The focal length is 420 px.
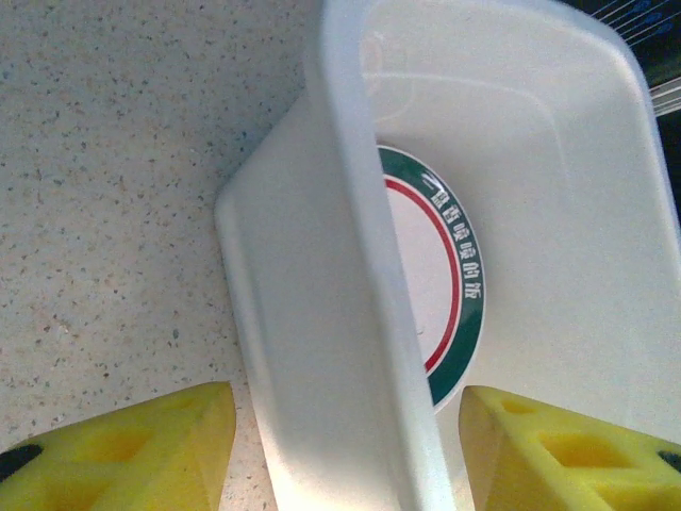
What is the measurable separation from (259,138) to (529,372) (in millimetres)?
268

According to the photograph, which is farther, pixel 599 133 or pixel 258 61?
pixel 258 61

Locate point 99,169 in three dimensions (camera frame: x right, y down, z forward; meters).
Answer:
(-0.138, -0.049, 0.235)

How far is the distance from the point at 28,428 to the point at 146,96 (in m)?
0.194

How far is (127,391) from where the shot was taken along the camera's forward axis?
22.7cm

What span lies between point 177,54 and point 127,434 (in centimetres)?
26.5

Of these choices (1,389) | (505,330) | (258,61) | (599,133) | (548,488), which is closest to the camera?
(548,488)

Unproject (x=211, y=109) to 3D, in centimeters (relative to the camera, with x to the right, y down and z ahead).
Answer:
(-8.7, -9.8, 27.6)

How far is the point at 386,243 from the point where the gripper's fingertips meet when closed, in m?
0.044

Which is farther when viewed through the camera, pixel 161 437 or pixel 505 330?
pixel 505 330

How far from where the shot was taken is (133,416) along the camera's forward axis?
0.073 meters

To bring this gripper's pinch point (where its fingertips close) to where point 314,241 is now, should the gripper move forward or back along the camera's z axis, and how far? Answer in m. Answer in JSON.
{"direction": "forward", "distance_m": 0.066}

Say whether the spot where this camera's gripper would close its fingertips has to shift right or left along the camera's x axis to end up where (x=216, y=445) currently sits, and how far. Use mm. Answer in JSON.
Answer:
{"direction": "left", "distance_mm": 26}

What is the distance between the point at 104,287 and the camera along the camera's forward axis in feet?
0.749

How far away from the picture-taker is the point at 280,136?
0.178m

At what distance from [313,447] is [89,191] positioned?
18.3 cm

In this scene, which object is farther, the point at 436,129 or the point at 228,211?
the point at 436,129

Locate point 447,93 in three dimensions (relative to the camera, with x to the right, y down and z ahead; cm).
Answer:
(5.9, -8.9, 22.8)

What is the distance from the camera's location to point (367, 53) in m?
0.163

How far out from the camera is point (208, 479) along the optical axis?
7.8cm

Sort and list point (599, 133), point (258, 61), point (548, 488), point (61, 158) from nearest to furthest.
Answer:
1. point (548, 488)
2. point (61, 158)
3. point (599, 133)
4. point (258, 61)

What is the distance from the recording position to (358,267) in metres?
0.113

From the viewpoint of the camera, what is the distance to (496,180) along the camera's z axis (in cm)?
30.8

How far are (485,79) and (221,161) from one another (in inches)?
6.68

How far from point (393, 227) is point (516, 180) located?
21.9 centimetres

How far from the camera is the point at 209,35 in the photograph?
28.2 cm

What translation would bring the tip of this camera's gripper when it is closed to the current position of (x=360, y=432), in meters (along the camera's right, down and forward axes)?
(0.006, 0.030, 0.055)
